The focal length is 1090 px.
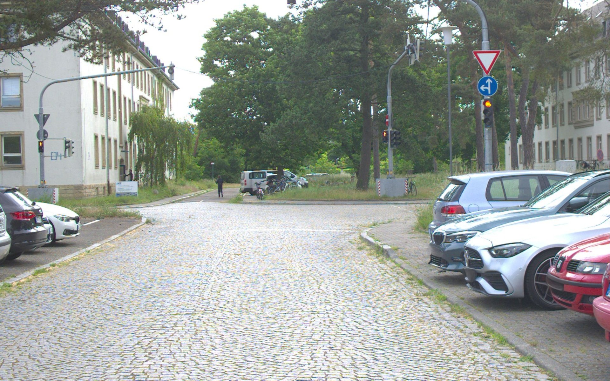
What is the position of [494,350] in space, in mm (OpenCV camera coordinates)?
(1690, 1444, 9619)

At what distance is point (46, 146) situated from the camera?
64.9 meters

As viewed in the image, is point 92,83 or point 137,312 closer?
point 137,312

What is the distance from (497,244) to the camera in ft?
39.6

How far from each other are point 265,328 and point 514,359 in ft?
8.28

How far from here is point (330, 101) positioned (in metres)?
58.5

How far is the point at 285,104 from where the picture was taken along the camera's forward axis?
71431 mm

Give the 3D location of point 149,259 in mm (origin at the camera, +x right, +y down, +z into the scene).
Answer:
(-2736, 1293, 19385)

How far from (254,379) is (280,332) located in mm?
2236

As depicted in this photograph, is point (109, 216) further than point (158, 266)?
Yes

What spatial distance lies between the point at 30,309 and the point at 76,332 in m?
2.63

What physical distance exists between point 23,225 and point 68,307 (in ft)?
21.1

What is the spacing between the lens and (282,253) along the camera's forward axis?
797 inches

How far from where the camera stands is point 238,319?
11.1 m

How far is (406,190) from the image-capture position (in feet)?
176

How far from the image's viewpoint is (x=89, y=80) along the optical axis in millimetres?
64826

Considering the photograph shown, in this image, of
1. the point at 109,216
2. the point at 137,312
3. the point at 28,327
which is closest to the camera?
the point at 28,327

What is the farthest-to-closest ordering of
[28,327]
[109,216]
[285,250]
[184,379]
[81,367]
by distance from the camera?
[109,216], [285,250], [28,327], [81,367], [184,379]

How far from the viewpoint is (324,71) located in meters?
60.1

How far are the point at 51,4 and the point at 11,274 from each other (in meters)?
18.2

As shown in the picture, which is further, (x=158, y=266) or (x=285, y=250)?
(x=285, y=250)

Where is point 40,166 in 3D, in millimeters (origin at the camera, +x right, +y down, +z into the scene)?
(-15647, -1167, 64827)

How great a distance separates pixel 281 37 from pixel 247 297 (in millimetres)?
61774
